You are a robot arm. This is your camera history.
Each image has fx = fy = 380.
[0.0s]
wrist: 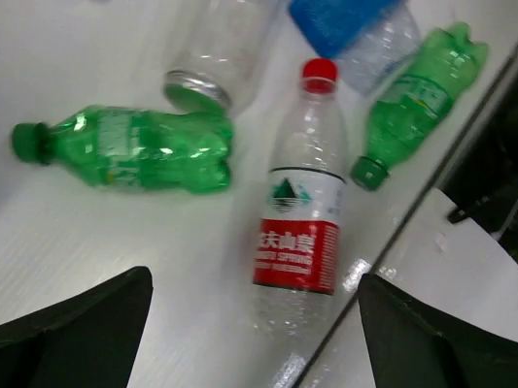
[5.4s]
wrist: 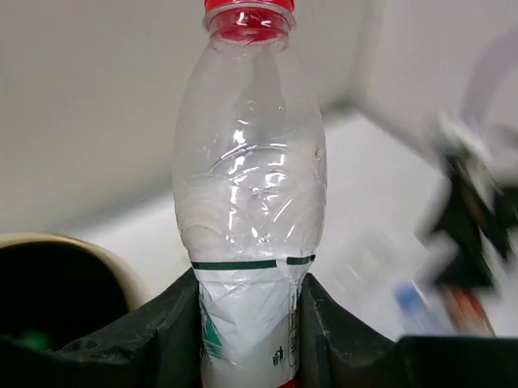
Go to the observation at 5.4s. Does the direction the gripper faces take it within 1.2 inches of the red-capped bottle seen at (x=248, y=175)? No
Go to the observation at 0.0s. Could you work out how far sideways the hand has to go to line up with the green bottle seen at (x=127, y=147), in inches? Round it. 4 inches to the left
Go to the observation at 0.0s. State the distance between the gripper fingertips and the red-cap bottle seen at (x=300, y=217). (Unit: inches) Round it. 5 inches
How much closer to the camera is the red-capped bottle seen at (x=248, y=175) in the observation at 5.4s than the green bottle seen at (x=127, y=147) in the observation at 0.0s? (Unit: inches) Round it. 5 inches
